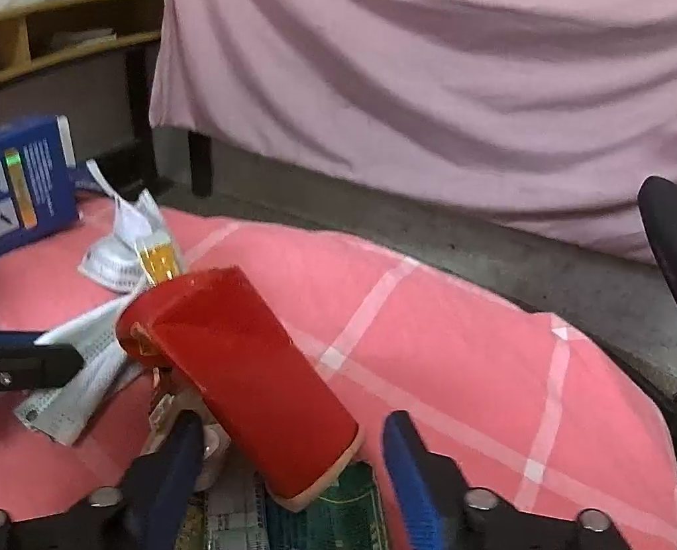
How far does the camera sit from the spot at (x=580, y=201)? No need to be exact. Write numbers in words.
Seven hundred forty-four millimetres
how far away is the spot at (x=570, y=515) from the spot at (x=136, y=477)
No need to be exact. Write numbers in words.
One hundred sixty-two millimetres
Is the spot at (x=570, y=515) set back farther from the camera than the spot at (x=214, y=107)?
No
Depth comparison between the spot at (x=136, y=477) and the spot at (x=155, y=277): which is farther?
The spot at (x=155, y=277)
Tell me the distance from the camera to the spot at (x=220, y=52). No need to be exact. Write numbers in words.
Eight hundred ninety-seven millimetres
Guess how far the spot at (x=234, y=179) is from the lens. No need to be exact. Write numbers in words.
One thousand two hundred fifty-five millimetres
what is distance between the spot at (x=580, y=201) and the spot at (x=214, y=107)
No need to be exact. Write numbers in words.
Nine hundred eleven millimetres
